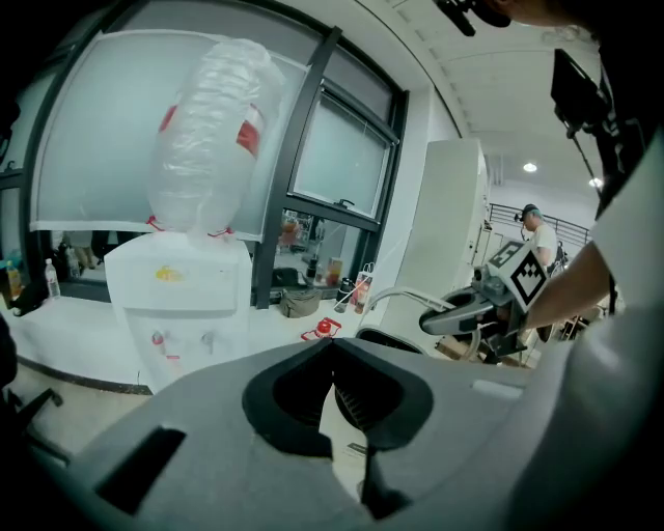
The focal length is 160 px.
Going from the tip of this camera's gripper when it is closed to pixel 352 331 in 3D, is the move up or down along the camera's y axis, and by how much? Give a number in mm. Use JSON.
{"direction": "down", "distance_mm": 394}

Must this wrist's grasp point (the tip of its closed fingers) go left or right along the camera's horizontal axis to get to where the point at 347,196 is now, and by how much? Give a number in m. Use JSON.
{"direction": "right", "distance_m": 0.100}

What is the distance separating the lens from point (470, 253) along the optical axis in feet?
3.049

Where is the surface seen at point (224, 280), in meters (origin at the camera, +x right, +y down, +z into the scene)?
(-0.209, 0.035, 0.266)

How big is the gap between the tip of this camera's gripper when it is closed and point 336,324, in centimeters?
73.8

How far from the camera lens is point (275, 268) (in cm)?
116.6

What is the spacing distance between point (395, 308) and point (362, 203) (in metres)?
0.926

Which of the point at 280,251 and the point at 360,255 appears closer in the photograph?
the point at 280,251

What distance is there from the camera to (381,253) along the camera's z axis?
137.7cm

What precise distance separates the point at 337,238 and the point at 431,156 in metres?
1.059

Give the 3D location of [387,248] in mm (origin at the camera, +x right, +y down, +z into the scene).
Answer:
(478, -123, 1322)

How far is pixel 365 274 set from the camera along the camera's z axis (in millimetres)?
1210

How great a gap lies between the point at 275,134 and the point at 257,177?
0.929ft

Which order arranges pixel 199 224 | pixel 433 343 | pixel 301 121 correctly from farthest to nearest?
pixel 433 343
pixel 301 121
pixel 199 224

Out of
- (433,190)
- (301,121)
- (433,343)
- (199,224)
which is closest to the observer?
(199,224)

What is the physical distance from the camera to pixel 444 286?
0.932m

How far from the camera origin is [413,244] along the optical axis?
3.733 ft

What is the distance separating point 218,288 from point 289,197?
731 mm

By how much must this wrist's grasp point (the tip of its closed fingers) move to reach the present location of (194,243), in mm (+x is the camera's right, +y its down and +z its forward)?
(-296, -93, 152)

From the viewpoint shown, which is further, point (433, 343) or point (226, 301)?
point (433, 343)

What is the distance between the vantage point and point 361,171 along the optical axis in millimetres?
1148

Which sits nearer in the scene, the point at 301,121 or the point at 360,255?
the point at 301,121

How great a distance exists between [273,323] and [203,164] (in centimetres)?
81.6

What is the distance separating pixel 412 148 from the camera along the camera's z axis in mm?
1118

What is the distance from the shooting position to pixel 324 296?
1.308m

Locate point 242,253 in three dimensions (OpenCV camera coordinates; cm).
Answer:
(-20.6, -2.0, 32.7)

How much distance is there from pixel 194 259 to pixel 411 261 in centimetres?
125.9
